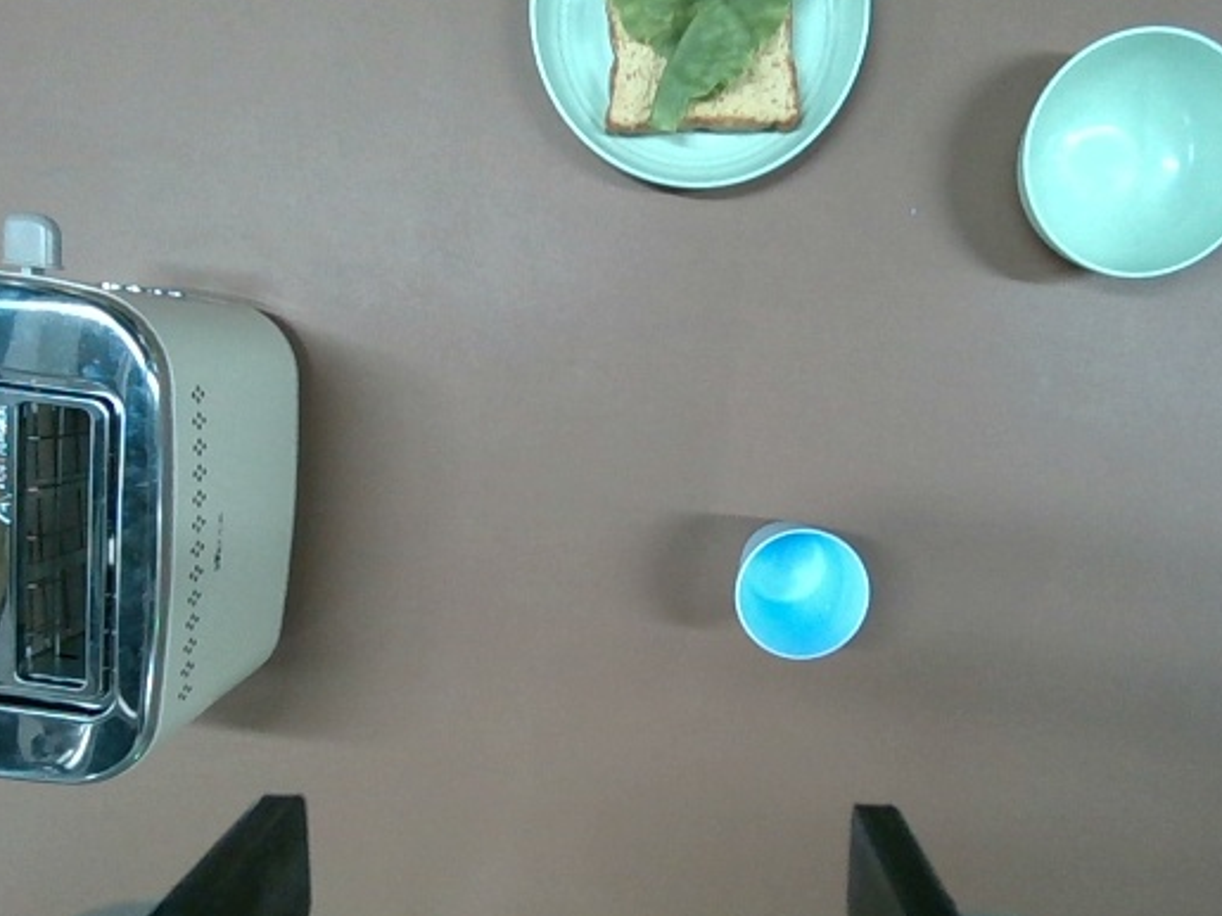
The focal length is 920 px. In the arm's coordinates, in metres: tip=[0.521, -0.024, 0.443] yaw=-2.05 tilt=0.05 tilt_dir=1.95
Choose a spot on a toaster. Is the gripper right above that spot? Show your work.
Toaster: pixel (134, 411)
Spot straight below the gripper: (645, 515)
Gap right in the image ≈ -0.234 m
Gap up in the image ≈ 0.078 m
Image right, in the arm's axes = (cos(yaw), sin(yaw)) = (cos(-2.05), sin(-2.05)) = (-0.461, -0.887)
Image up, in the arm's axes = (-sin(yaw), cos(yaw)) = (0.887, -0.461)
Move = gap right × image right + gap up × image up = -0.234 × (-0.461, -0.887) + 0.078 × (0.887, -0.461) = (0.177, 0.172) m
Target = tip + move = (0.521, -0.024) + (0.177, 0.172) = (0.698, 0.148) m
Length of the move = √(0.177² + 0.172²) = 0.247 m
Lined up (within 0.02 m)? 0.247 ≥ 0.02, so no
